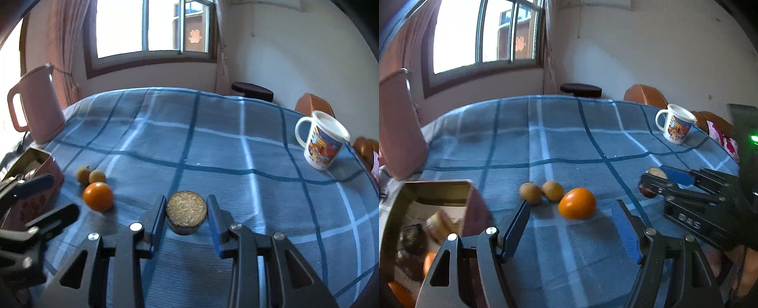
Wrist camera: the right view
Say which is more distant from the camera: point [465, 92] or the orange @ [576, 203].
point [465, 92]
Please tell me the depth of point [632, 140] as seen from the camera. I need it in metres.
0.313 m
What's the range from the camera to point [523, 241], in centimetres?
13.0 cm
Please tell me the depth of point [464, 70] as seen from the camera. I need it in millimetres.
793 mm
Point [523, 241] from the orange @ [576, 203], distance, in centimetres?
6.9 cm
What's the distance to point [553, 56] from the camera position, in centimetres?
192.2 cm
